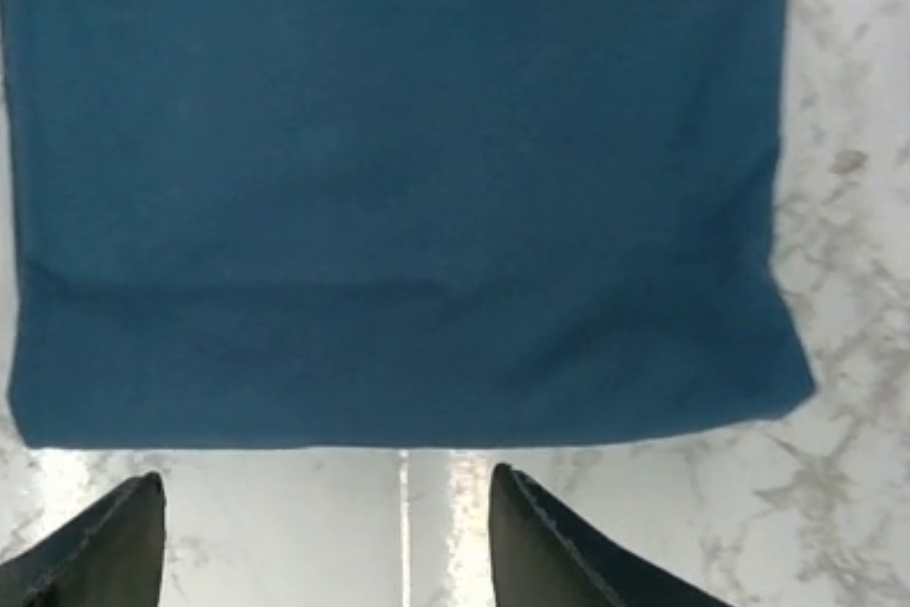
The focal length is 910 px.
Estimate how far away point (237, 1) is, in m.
0.27
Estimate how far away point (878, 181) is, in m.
0.31
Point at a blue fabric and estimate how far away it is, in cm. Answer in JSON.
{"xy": [394, 114], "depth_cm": 28.0}
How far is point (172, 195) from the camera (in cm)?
28.4
